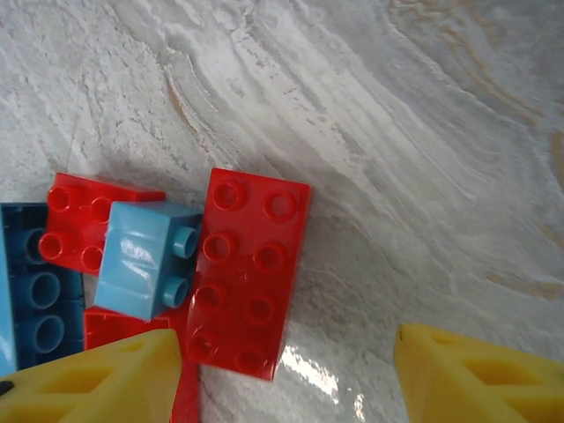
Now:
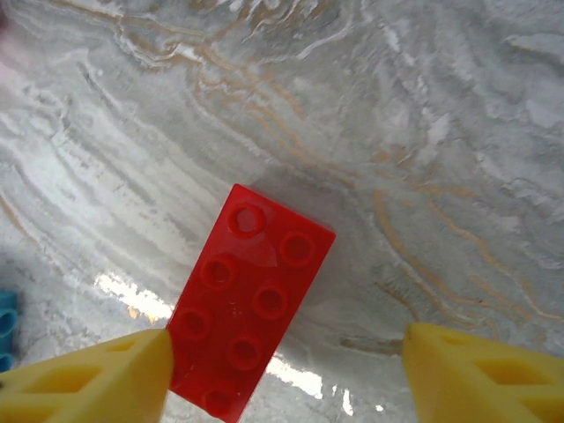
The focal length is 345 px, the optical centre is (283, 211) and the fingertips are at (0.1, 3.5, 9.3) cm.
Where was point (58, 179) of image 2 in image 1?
[230, 74]
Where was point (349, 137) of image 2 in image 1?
[539, 74]
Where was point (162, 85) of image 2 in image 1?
out of view
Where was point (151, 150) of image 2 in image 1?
[331, 58]
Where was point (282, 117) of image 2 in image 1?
[474, 45]
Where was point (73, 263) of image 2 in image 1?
[229, 157]
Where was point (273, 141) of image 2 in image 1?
[459, 68]
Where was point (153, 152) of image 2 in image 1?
[333, 61]
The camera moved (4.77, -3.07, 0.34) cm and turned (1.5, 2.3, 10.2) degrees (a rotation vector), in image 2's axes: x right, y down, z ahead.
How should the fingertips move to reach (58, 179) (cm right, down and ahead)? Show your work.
In image 1: (230, 74)
Lens distortion: small
With the camera's turn undone = (230, 74) rotated by (-1.5, -2.3, -10.2) degrees = (194, 96)
Disparity in x = 194 - 58 = 136 px
Pixels from centre = 194 - 283 = -89 px
Depth = (focal length × move right - pixels from centre × move ahead) / disparity = (345 × 4.77 - (-89) × 0.34) / 136 = (1645.65 - (-30.26)) / 136 = 1675.91 / 136 = 12.3 cm
Right of the camera = (x - centre x) × depth / focal length = (58 - 283) × 12.3 / 345 = -8.0 cm
Down from the camera = (y - centre y) × depth / focal length = (179 - 211) × 12.3 / 345 = -1.1 cm
From the fingertips = (right, down, depth) - fingertips = (-8.0, -1.1, 12.3) - (0.1, 3.5, 9.3) = (-8.1, -4.6, 3.0) cm
Would closing now pinch that exact spot? no
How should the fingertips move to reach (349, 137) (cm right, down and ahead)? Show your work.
In image 1: (539, 74)
Lens distortion: small
With the camera's turn undone = (539, 74) rotated by (-1.5, -2.3, -10.2) degrees = (489, 48)
Disparity in x = 489 - 349 = 140 px
Pixels from centre = 489 - 283 = 206 px
Depth = (focal length × move right - pixels from centre × move ahead) / disparity = (345 × 4.77 - 206 × 0.34) / 140 = (1645.65 - 70.04) / 140 = 1575.61 / 140 = 11.3 cm
Right of the camera = (x - centre x) × depth / focal length = (349 - 283) × 11.3 / 345 = 2.2 cm
Down from the camera = (y - centre y) × depth / focal length = (137 - 211) × 11.3 / 345 = -2.4 cm
From the fingertips = (right, down, depth) - fingertips = (2.2, -2.4, 11.3) - (0.1, 3.5, 9.3) = (2.1, -5.9, 2.0) cm
Would closing now pinch that exact spot? no
